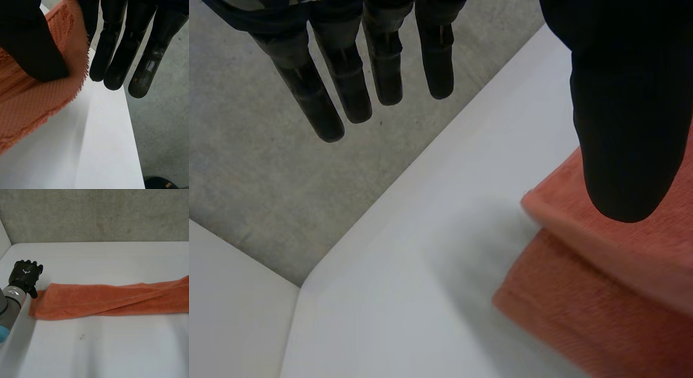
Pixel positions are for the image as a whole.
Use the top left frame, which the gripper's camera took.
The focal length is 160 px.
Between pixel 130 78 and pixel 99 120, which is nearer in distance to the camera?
pixel 99 120

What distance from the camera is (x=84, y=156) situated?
182 millimetres

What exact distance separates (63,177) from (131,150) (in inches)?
6.61

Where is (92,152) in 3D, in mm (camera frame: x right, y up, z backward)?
(-2, -74, -198)

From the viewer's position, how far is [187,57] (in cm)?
60.7

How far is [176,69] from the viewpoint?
635 millimetres

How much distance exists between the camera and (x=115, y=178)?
19.9 cm

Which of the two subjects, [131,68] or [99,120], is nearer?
[99,120]

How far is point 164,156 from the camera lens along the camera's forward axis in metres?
0.904

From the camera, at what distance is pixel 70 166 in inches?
6.26

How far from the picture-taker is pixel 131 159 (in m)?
0.261

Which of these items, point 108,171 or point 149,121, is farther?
point 149,121

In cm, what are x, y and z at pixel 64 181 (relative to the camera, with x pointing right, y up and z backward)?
(-2.8, -8.0, -14.3)

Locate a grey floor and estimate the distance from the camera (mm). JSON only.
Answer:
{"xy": [170, 130], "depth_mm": 799}

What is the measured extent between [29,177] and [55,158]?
32mm

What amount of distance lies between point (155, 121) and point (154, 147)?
194 millimetres

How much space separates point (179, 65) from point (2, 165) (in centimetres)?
67.8

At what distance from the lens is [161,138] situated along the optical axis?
83.4 centimetres
